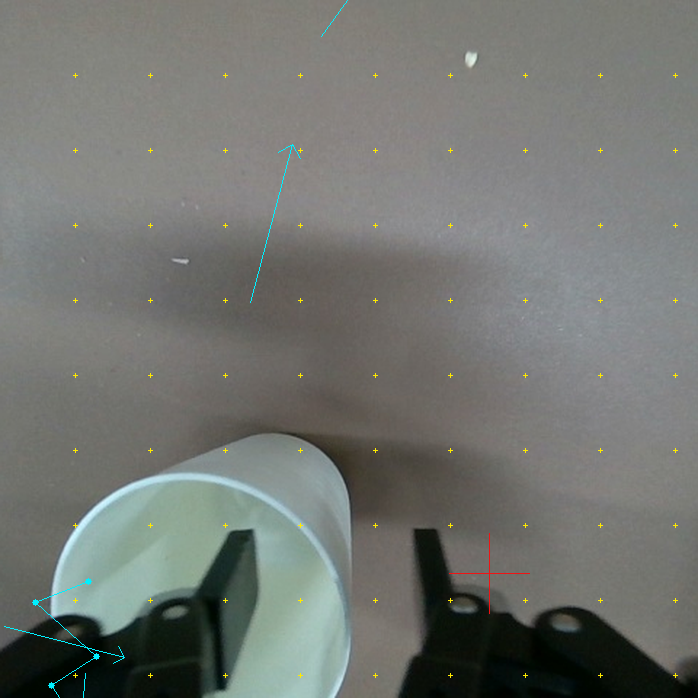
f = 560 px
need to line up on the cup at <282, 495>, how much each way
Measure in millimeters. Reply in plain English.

11 mm to the left and 26 mm up.

